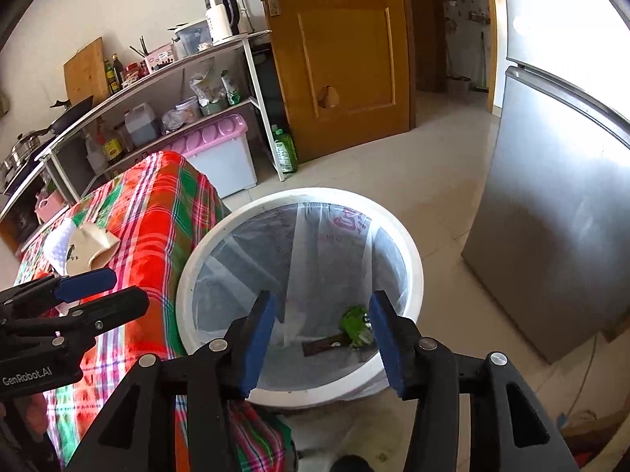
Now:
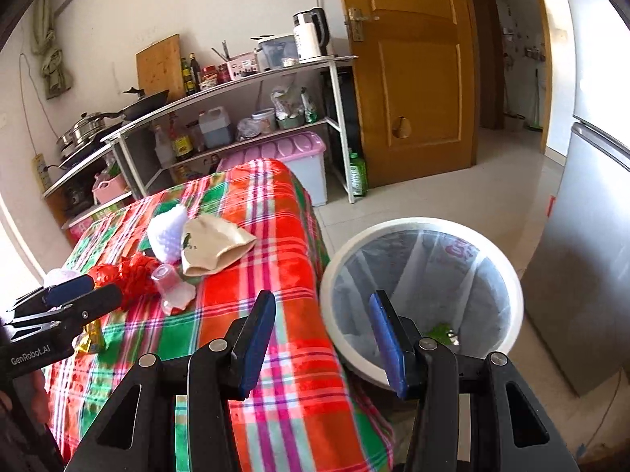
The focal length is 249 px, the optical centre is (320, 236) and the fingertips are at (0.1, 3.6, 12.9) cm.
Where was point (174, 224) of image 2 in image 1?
[63, 238]
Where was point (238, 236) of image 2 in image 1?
[105, 240]
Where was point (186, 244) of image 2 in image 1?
[69, 256]
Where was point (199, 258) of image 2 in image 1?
[79, 267]
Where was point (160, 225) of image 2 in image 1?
[52, 241]
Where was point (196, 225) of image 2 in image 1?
[80, 235]
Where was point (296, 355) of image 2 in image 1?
[128, 358]
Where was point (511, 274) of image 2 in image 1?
[408, 245]
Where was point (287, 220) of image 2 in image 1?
[154, 216]
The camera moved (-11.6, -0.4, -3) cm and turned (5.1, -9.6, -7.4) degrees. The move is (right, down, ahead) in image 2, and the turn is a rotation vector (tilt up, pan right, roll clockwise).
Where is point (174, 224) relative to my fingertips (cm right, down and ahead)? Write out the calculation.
In image 1: (63, 238)
Lens distortion: too large to triangulate
Estimated depth ≈ 27.0 cm
Right of the camera ≈ -18.0 cm
Down from the camera ≈ -1.5 cm
From the fingertips = (right, down, depth) - fingertips = (-18.0, -1.5, 27.0) - (0.1, 3.6, 12.9) = (-18.1, -5.1, 14.1) cm
Between the fingers? no
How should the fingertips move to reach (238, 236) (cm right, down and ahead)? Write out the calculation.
In image 1: (105, 240)
Lens distortion: too large to triangulate
Estimated depth ≈ 27.6 cm
Right of the camera ≈ -9.4 cm
Down from the camera ≈ 0.0 cm
From the fingertips = (right, down, depth) - fingertips = (-9.4, 0.0, 27.6) - (0.1, 3.6, 12.9) = (-9.5, -3.6, 14.7) cm
Between the fingers? no
